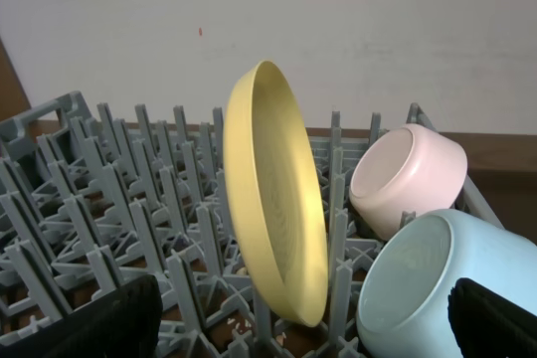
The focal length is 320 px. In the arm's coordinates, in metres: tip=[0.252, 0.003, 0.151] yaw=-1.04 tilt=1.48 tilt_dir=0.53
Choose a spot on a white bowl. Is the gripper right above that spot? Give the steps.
White bowl: at (409, 179)
Where the gripper would land: below the image
Offset right in the image ≈ 0.087 m
Offset up in the image ≈ 0.167 m
Image right, in the arm's axes = (cos(yaw), sin(yaw)) = (cos(-1.04), sin(-1.04)) = (0.506, -0.862)
Image up, in the arm's axes = (-sin(yaw), cos(yaw)) = (0.862, 0.506)
Move = offset right * image right + offset up * image up = 0.087 * (0.506, -0.862) + 0.167 * (0.862, 0.506) = (0.188, 0.010) m
New position = tip + move = (0.252, 0.003) + (0.188, 0.010) = (0.440, 0.013) m
Distance to move = sqrt(0.188^2 + 0.010^2) = 0.188 m
Lined up (within 0.02 m)? 0.188 >= 0.02, so no
